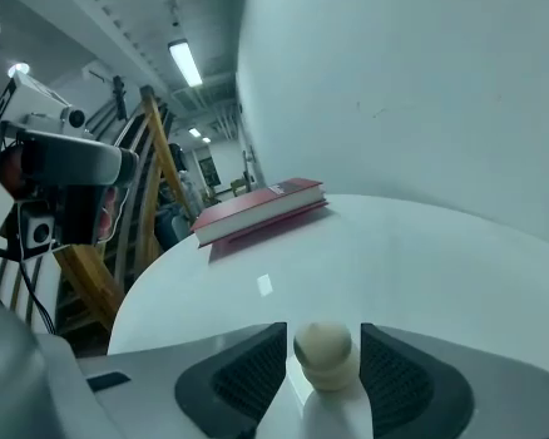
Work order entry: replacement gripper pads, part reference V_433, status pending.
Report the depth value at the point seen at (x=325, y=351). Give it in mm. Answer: 84
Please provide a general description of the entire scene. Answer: A gripper with dark, textured fingers holds a small, pale, rounded object above a white surface with a curved edge. A thick book with a red cover lies farther back on that surface, beside a plain pale wall. To the left are dark and white pieces of equipment, wooden beams and a room lit by ceiling lights.
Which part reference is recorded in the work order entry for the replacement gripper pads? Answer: The recorded part reference is V_433.
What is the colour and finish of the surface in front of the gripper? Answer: The surface is white, smooth and slightly glossy.
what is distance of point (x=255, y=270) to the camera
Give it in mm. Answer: 278
